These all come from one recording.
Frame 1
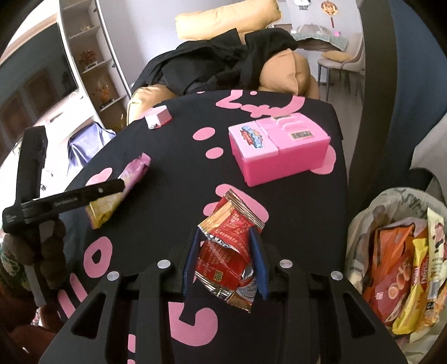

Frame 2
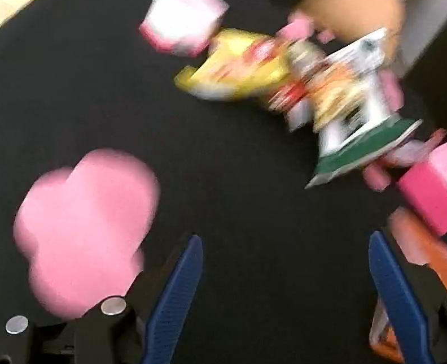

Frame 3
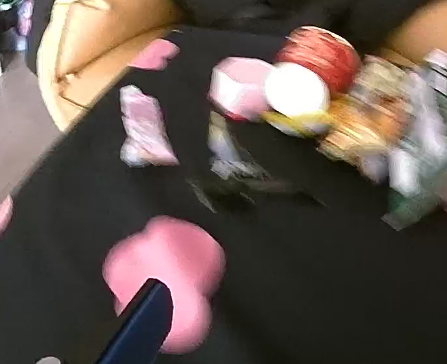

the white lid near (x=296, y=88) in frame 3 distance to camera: 31 cm
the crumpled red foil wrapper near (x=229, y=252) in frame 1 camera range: 11 cm
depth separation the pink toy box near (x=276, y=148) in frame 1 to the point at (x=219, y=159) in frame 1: 8 cm
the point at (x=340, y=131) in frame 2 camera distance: 24 cm
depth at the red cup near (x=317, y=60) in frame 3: 31 cm
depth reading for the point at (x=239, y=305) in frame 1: 10 cm
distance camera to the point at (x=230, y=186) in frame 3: 29 cm
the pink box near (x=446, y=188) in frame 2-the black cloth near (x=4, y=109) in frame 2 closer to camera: The black cloth
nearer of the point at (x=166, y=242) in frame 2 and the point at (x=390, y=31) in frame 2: The point at (x=166, y=242) in frame 2
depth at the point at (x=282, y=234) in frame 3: 25 cm
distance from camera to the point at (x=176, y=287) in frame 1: 6 cm
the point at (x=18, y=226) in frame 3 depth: 24 cm
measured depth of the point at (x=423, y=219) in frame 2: 28 cm
